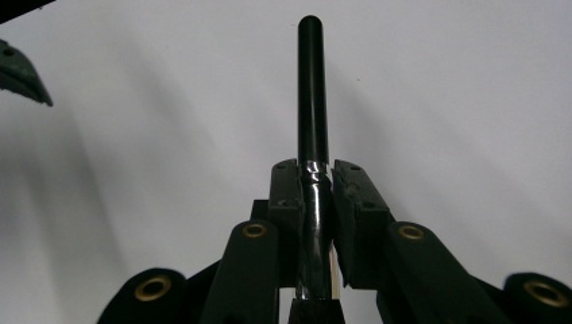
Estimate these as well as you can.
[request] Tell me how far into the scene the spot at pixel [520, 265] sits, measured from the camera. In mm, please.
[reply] 142
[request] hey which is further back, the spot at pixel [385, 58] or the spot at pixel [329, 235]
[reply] spot at pixel [385, 58]
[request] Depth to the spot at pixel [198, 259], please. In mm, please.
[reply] 164
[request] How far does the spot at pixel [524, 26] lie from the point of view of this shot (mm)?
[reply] 202
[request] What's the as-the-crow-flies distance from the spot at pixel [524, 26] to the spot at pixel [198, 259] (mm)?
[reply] 264
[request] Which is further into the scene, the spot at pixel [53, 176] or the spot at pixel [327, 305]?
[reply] spot at pixel [53, 176]
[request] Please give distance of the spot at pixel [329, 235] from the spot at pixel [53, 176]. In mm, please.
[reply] 209
